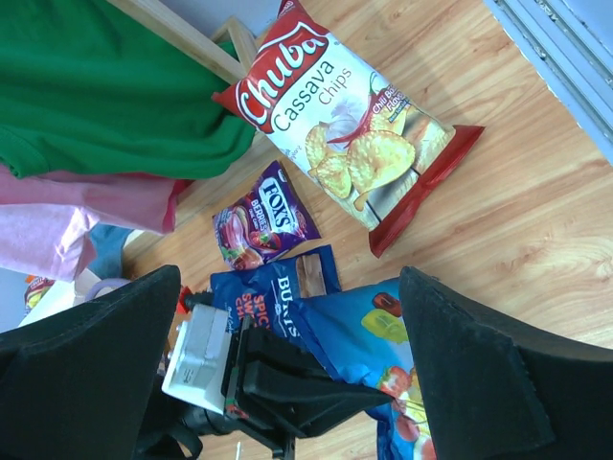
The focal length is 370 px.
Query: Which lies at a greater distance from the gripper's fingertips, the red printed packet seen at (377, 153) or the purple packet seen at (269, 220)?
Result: the purple packet
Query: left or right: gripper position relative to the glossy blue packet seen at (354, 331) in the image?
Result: left
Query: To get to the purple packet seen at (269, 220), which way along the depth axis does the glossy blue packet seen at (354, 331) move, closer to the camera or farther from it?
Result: farther
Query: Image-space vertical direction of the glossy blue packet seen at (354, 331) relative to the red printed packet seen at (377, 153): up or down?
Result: down
